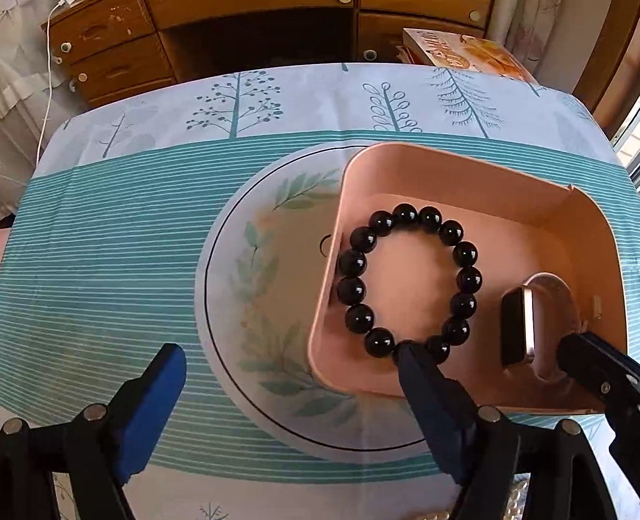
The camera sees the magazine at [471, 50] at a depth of 46.9 cm.
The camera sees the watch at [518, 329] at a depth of 14.4 cm.
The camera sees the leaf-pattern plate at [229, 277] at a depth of 18.0 cm.
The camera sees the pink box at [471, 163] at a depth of 16.3 cm.
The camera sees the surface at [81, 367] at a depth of 15.5 cm.
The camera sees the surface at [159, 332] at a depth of 16.6 cm.
